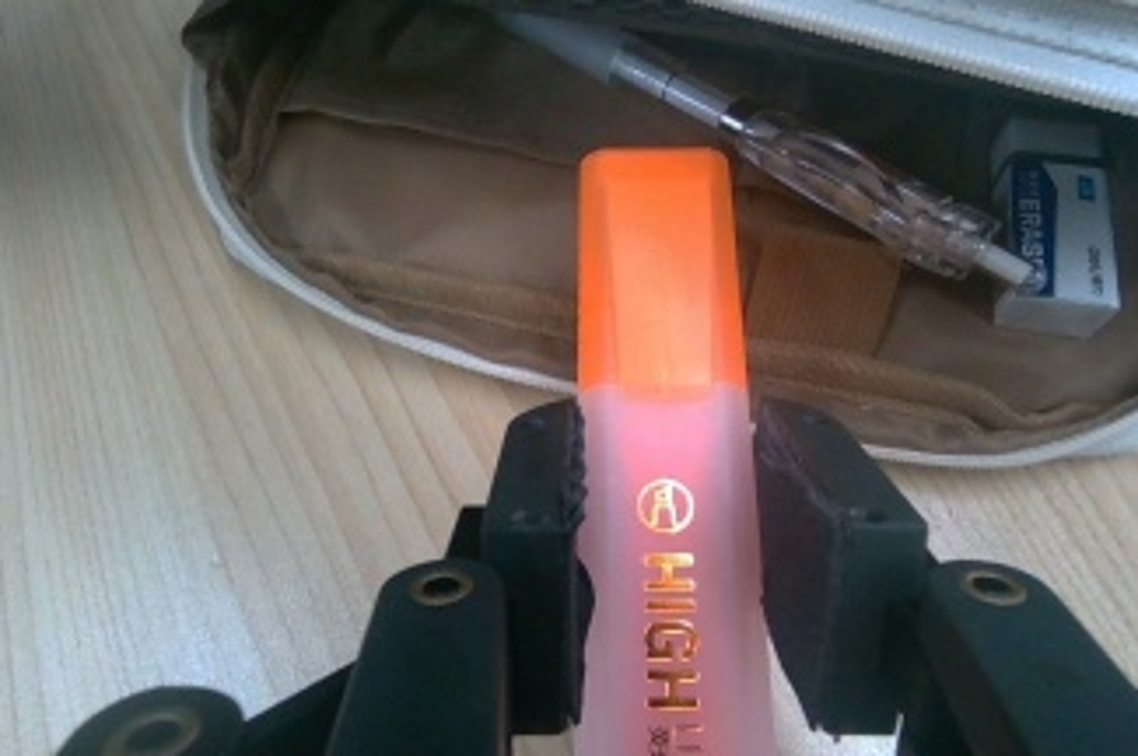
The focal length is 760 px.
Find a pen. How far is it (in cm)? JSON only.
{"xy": [933, 229], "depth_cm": 13.1}
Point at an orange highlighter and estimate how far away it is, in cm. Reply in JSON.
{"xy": [677, 747], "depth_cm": 8.1}
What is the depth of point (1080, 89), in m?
0.090
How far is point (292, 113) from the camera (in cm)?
17.4
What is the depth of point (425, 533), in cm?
14.7
